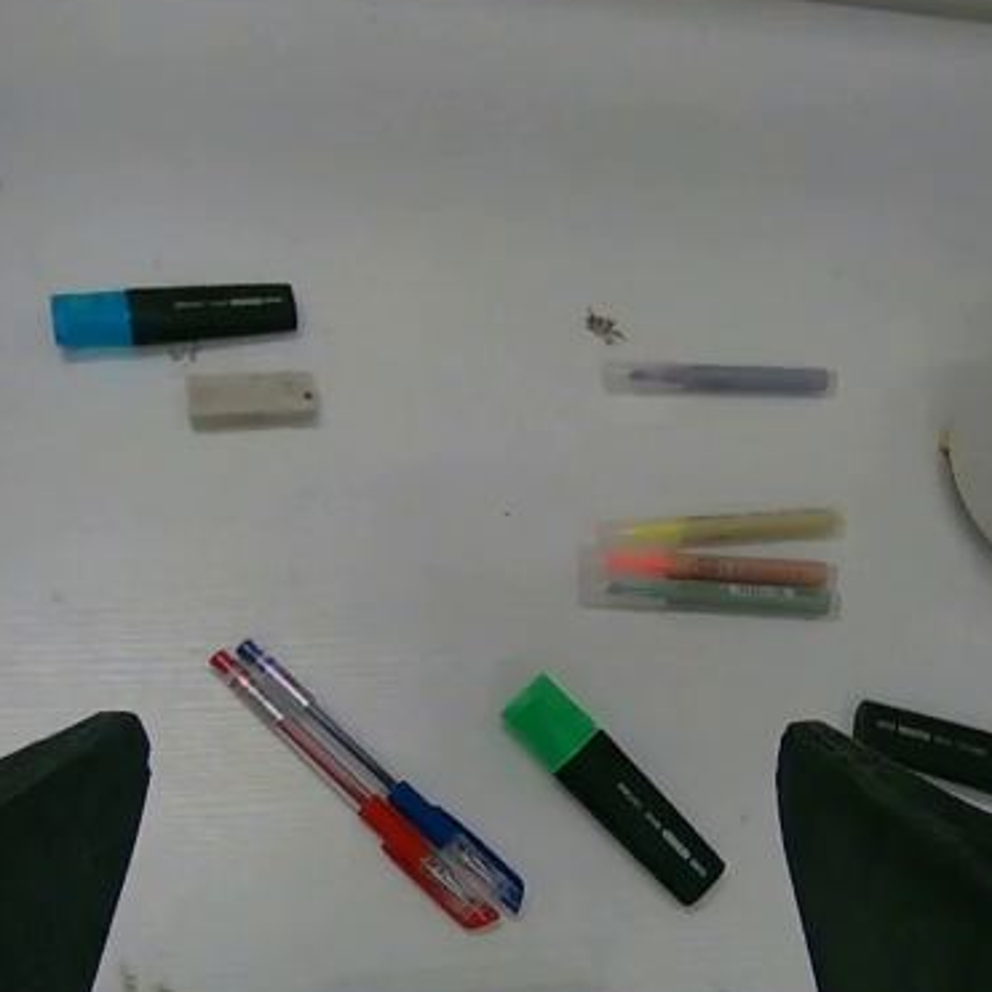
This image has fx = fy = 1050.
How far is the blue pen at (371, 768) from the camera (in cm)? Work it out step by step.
Real span ≈ 14.9 cm
Endpoints: (235, 649), (523, 901)
Span in pixels = √((523 − 235)² + (901 − 649)²) = 383 px
Depth = focal length × real span / span in pixels = 1050 × 14.9 / 383 = 40.8 cm
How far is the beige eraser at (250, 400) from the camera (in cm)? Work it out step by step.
Real span ≈ 5.5 cm
Endpoints: (189, 403), (317, 398)
Span in pixels = √((317 − 189)² + (403 − 398)²) = 128 px
Depth = focal length × real span / span in pixels = 1050 × 5.5 / 128 = 45.1 cm
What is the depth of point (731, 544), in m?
0.473
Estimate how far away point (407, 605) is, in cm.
43.7
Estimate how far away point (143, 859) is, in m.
0.382
